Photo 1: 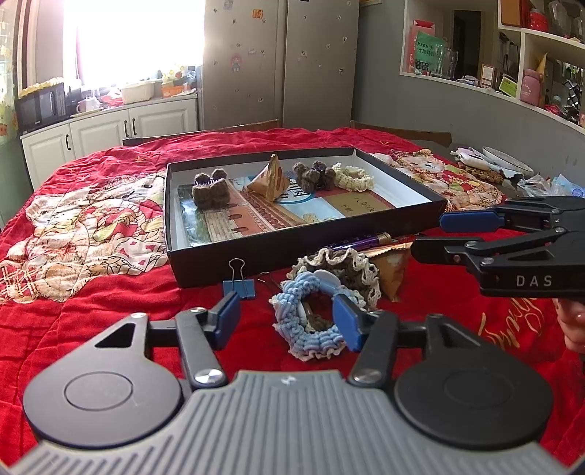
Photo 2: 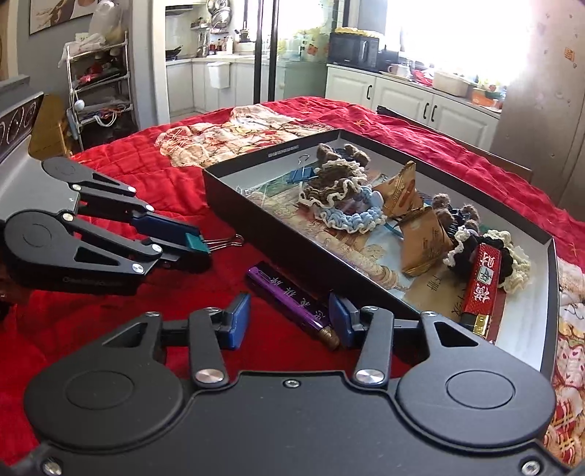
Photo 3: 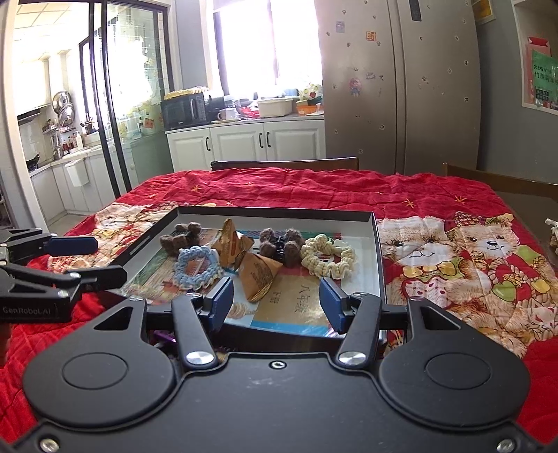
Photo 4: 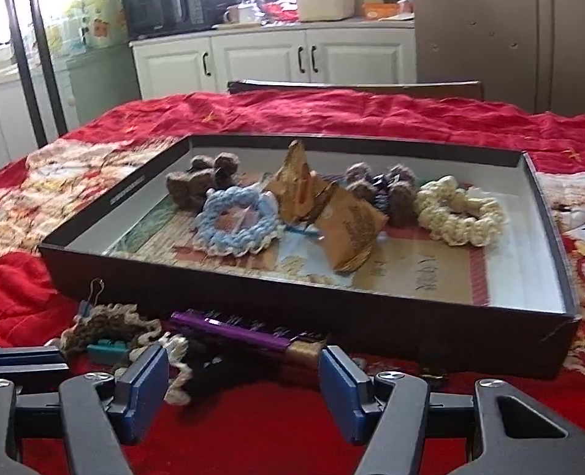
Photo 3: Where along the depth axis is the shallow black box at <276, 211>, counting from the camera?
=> 15.0in.
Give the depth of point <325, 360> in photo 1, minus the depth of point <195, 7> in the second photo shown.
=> -102.3in.
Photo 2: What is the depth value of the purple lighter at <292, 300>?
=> 6.8in.
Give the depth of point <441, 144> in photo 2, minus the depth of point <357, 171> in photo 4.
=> 4.6in.
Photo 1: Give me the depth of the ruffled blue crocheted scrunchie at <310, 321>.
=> 7.1in.
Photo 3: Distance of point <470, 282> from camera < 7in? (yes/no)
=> No.
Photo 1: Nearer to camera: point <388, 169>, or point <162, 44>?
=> Point <388, 169>.
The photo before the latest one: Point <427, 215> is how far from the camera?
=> 15.0in.
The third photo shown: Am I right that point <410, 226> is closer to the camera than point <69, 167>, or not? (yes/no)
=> Yes.
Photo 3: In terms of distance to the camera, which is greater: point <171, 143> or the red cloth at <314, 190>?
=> Point <171, 143>.
